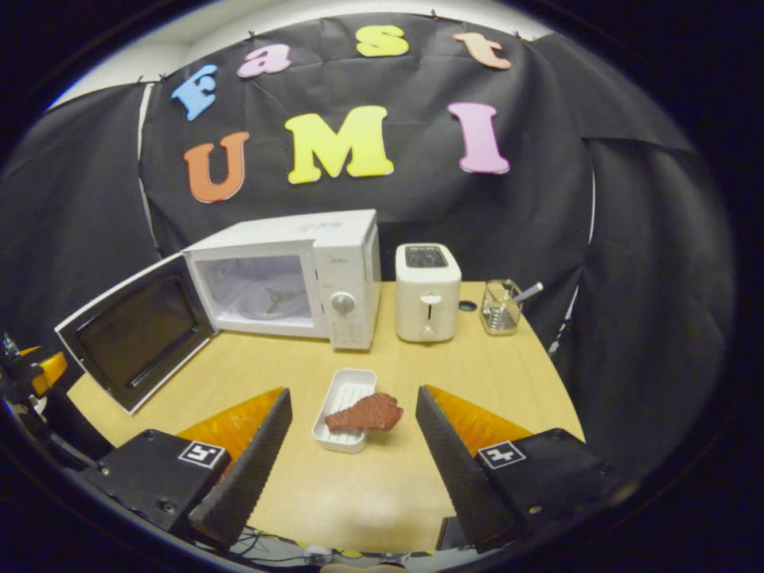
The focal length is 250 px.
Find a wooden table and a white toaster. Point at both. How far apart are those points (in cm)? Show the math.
Wooden table: at (344, 477), depth ~ 25.6 cm
White toaster: at (427, 290), depth ~ 44.7 cm
Gap in the image plane ~ 32.4 cm
Depth gap = 44.7 - 25.6 = 19.1 cm
Straight-line distance = sqrt(gap in the image plane**2 + depth gap**2) = sqrt(32.4**2 + 19.1**2) = 37.6 cm
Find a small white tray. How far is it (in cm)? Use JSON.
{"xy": [343, 401], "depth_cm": 37.9}
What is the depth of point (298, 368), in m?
0.480
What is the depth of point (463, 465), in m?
0.066
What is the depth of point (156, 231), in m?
0.949
